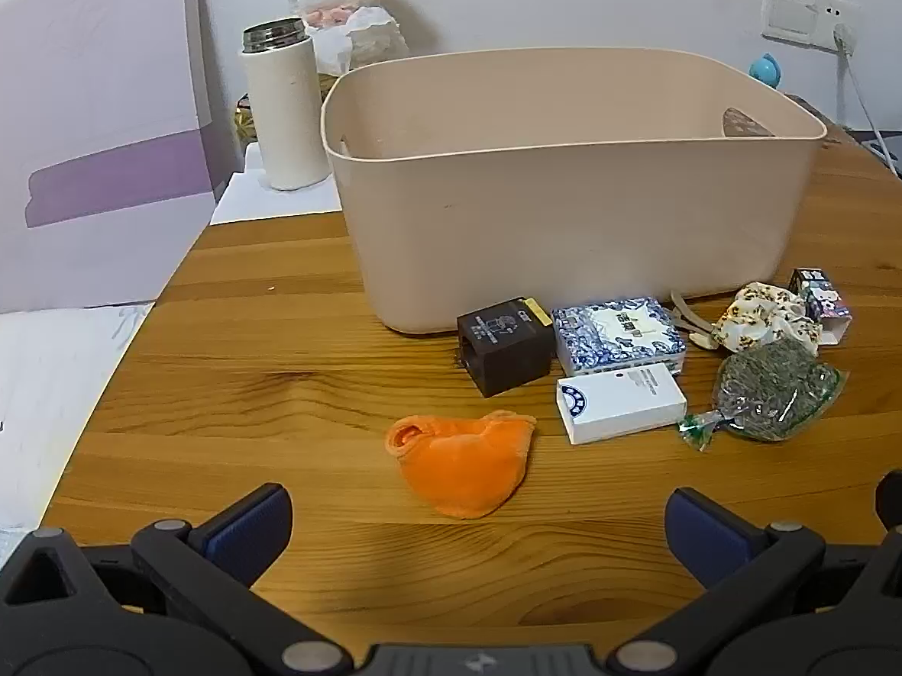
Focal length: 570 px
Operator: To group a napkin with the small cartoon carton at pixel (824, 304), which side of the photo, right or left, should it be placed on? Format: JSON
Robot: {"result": "right"}
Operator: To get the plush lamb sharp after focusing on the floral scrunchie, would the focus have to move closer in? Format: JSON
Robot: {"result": "no"}
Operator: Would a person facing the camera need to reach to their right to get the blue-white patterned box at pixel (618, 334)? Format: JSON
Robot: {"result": "no"}
